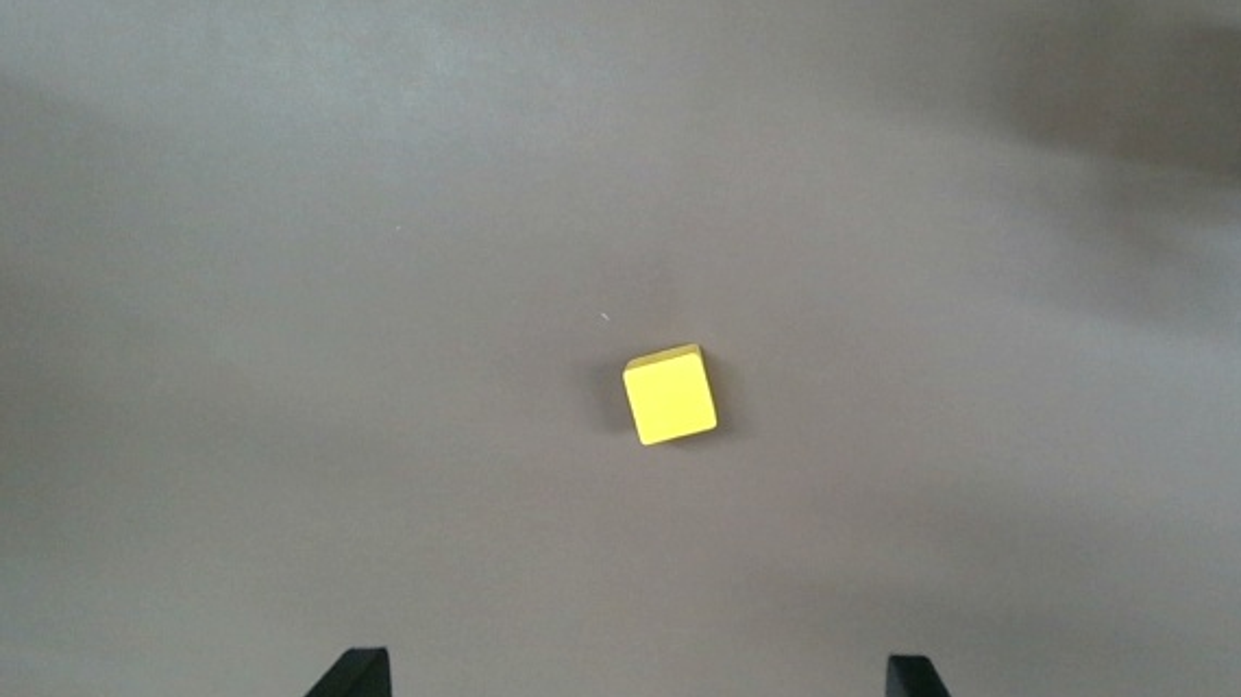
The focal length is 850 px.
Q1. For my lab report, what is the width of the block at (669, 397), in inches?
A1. 2.1 inches

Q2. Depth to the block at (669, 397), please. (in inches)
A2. 20.8 inches

